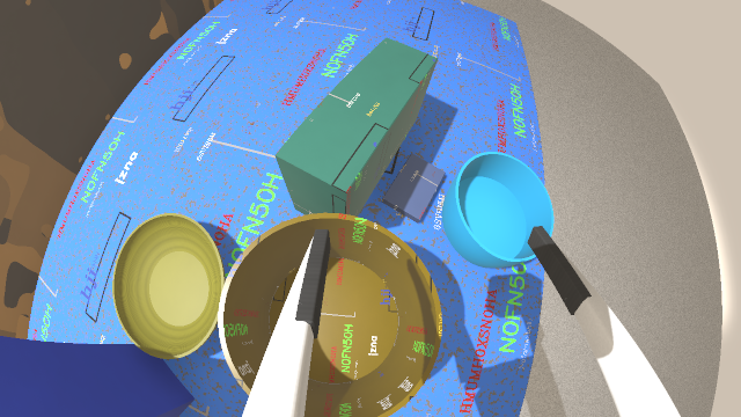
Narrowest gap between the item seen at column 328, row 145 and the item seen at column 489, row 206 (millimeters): 71
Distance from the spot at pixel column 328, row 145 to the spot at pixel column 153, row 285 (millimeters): 248
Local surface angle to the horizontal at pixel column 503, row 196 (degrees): 0
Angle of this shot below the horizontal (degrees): 67
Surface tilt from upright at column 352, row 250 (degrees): 3
